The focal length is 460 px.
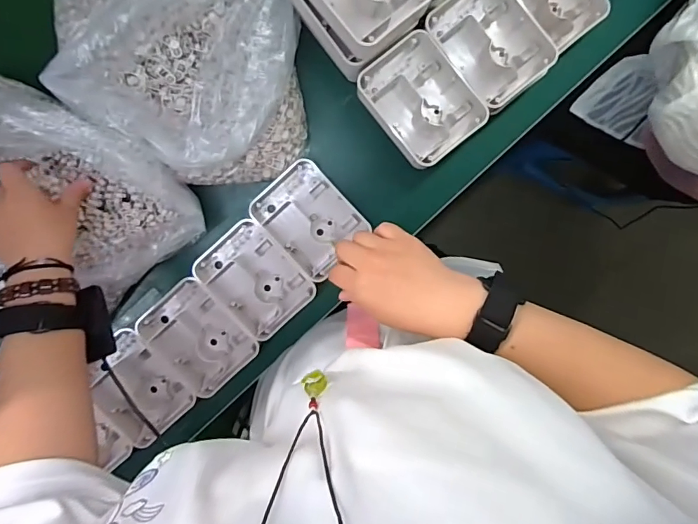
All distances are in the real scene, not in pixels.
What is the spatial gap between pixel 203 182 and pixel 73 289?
180 millimetres

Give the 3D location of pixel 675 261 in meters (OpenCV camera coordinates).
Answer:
(0.838, -0.005, 1.174)

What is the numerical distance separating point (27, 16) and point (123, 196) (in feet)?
1.060

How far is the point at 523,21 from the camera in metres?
0.481

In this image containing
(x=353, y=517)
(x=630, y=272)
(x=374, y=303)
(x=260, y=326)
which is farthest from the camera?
(x=630, y=272)

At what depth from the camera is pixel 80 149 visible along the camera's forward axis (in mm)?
450

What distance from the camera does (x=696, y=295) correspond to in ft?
4.113

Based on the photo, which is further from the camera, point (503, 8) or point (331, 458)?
point (503, 8)

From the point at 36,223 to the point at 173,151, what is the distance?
14.0 cm

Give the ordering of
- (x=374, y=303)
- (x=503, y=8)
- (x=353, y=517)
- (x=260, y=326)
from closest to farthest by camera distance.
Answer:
(x=353, y=517) → (x=374, y=303) → (x=503, y=8) → (x=260, y=326)

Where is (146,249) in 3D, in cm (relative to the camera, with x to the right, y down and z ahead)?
(-22.3, -1.7, 51.4)

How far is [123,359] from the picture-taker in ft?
1.927

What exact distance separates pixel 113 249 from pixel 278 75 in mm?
260

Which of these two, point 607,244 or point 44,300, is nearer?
point 44,300

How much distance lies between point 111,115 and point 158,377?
326 mm

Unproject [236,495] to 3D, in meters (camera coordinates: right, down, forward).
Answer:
(-0.062, 0.128, 0.272)

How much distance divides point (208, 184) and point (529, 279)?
3.496 ft

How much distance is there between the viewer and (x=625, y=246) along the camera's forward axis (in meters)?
1.183

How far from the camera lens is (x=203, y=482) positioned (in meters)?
0.293

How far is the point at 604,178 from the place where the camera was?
1.145 meters

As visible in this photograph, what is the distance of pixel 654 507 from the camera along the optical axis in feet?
0.586

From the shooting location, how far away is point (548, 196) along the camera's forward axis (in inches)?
49.31

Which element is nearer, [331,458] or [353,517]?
[353,517]
